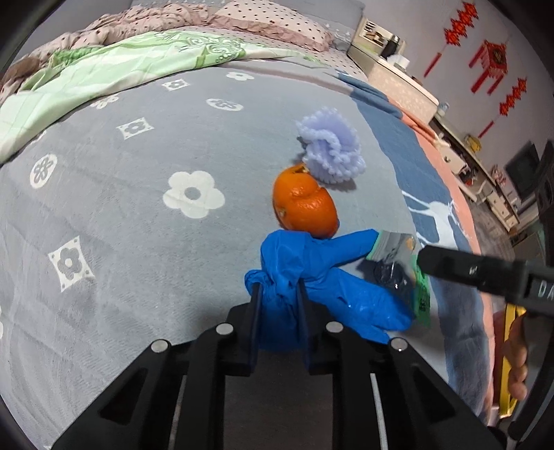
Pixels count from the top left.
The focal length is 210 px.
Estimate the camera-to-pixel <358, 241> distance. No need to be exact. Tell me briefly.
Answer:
From where the picture was taken, pixel <358, 241> is about 15 cm away.
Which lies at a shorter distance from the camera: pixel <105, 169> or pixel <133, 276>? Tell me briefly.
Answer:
Comparing pixel <105, 169> and pixel <133, 276>, the smaller distance from the camera belongs to pixel <133, 276>.
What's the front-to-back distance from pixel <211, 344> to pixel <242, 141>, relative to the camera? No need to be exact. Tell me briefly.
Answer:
The camera's distance to pixel <242, 141> is greater than its distance to pixel <211, 344> by 13 cm.
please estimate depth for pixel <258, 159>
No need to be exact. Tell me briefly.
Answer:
The range from the camera to pixel <258, 159> is 19 cm.
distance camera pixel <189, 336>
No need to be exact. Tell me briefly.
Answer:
The range from the camera to pixel <189, 336> is 10 cm.
